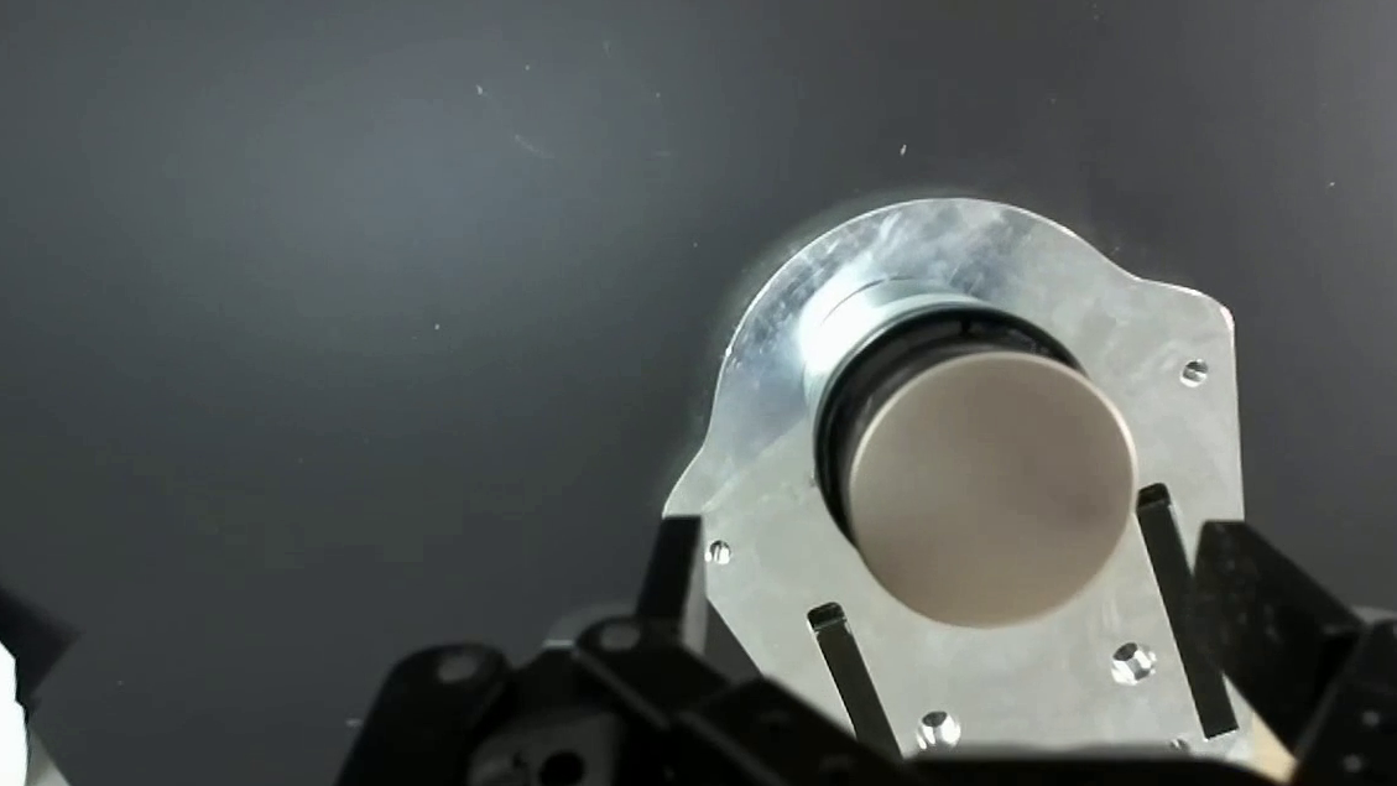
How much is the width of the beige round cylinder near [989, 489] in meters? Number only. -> 0.053
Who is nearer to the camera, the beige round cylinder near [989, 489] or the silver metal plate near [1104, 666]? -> beige round cylinder
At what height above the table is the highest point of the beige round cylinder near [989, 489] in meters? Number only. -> 0.138
